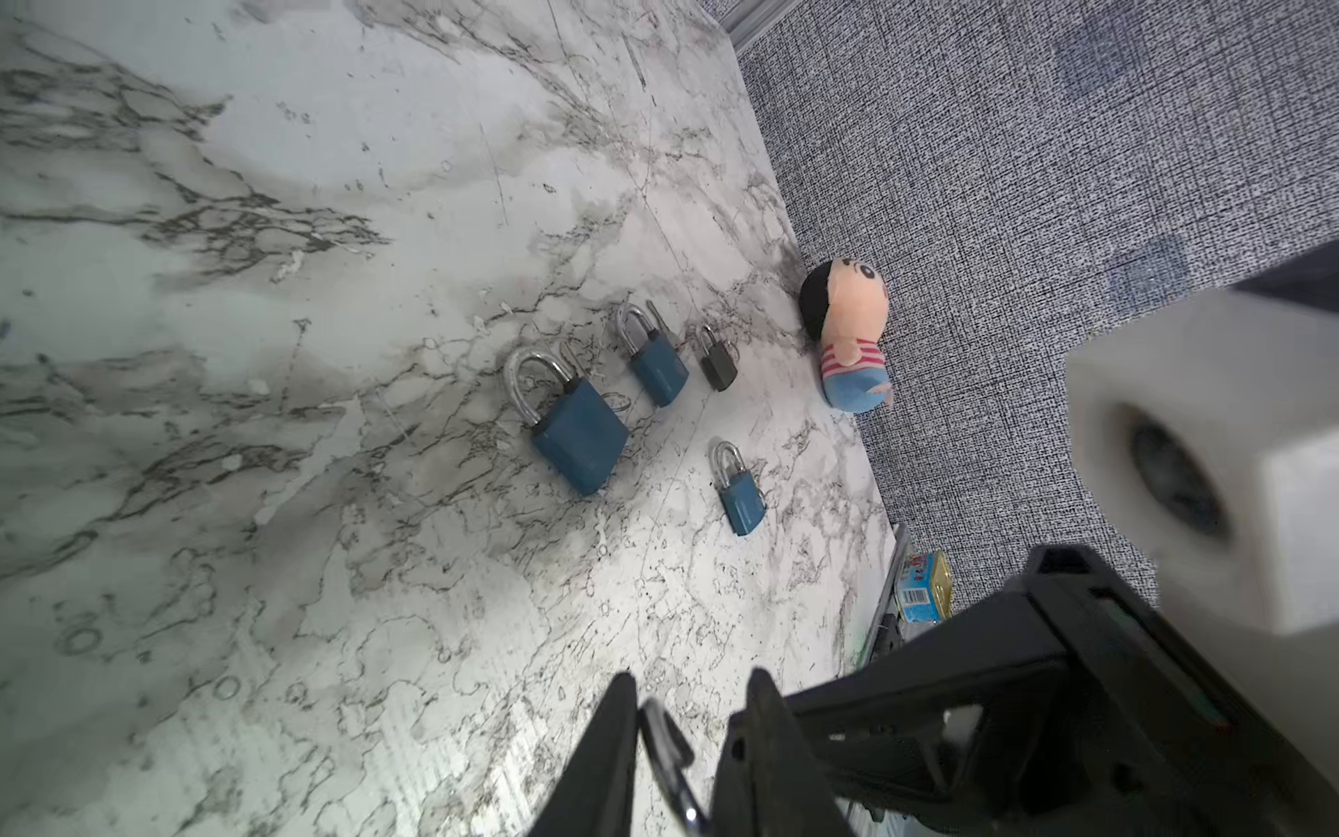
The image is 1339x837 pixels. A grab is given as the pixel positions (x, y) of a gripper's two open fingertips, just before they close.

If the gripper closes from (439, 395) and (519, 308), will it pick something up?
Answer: No

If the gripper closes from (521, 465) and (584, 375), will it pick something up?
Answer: Yes

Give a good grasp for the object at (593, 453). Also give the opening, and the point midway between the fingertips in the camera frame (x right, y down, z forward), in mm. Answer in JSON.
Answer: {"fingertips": [[549, 520], [587, 359]], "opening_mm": 89, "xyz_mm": [-61, 2, 239]}

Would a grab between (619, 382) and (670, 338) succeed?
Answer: Yes

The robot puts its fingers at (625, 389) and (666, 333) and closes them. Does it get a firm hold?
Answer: Yes

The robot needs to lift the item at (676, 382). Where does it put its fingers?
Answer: [[623, 386], [662, 325]]

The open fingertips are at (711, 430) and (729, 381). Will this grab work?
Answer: No

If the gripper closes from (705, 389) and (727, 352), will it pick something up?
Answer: Yes

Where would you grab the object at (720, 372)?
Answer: [[713, 414], [718, 324]]

